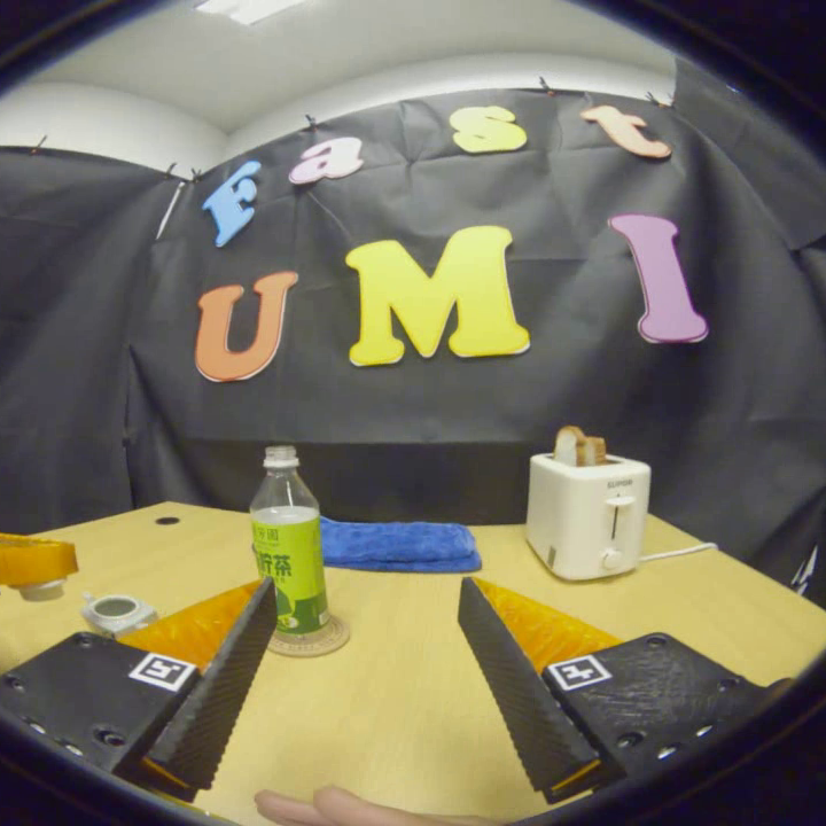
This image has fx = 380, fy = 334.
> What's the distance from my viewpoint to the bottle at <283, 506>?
Around 29.1 centimetres
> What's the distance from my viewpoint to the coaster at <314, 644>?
Around 29.3 centimetres
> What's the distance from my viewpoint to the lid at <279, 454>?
Around 31.0 centimetres
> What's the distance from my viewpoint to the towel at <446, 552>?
Around 49.3 centimetres
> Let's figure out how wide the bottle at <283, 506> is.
Around 5.7 centimetres
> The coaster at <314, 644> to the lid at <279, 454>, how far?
Around 19.5 centimetres
